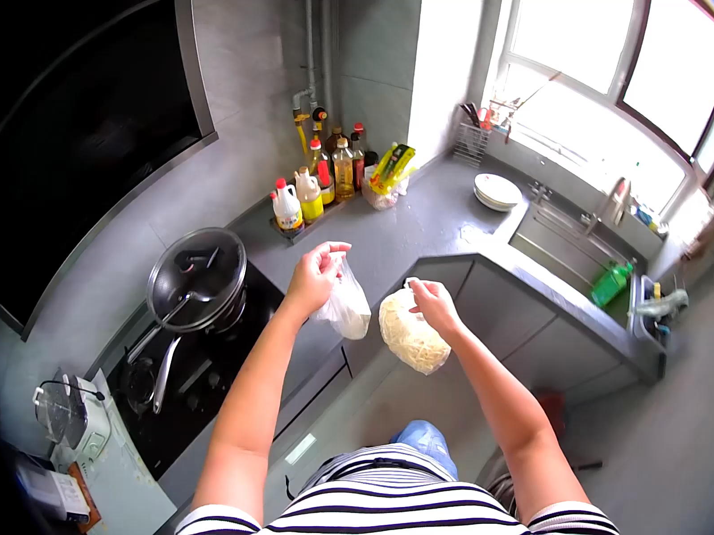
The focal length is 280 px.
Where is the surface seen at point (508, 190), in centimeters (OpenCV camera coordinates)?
(63.0, -33.5, 100.8)

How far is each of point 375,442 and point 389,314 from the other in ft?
4.52

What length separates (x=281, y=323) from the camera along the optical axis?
360 millimetres

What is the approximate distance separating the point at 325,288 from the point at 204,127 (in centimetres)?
58.9

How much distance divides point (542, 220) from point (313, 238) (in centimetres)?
104.1

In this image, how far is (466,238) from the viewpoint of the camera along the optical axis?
0.92 metres

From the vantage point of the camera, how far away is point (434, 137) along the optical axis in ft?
3.70

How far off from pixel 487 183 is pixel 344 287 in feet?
2.76

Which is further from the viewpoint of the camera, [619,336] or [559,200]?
[559,200]

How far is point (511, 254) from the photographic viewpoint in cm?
87.9

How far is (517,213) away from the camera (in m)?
1.00

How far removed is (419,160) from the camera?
116.0 cm

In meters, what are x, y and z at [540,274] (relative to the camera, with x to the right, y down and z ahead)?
(0.645, 0.021, 0.819)

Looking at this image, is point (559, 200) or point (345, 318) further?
point (559, 200)

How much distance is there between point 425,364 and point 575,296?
68.5 cm

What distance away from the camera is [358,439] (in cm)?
144.3

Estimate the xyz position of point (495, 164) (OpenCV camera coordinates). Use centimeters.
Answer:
(64.9, -50.7, 113.1)

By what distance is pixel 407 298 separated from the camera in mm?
586

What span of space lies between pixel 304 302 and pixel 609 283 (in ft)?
4.21

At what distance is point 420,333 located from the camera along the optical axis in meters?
0.54
